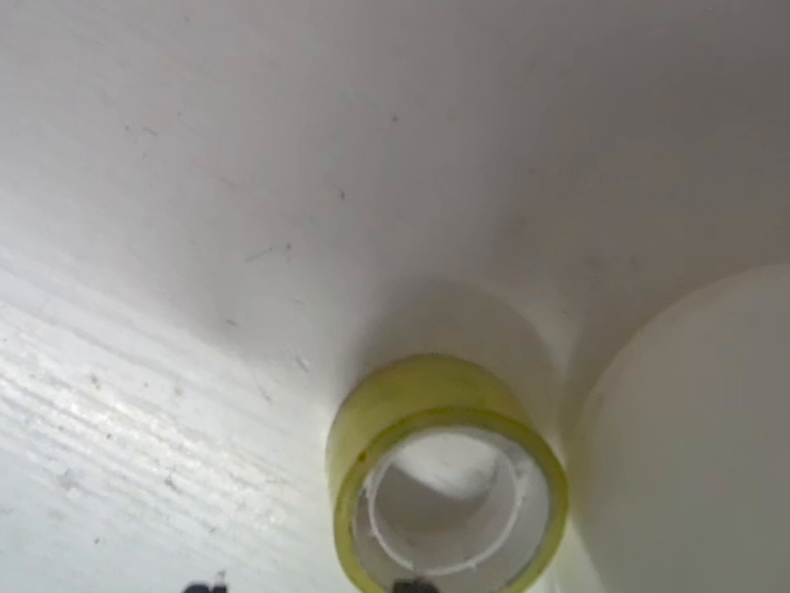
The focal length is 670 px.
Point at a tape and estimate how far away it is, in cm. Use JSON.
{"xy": [444, 475], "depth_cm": 13.6}
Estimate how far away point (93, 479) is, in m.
0.129
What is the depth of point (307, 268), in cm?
12.1
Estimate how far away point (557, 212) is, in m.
0.122
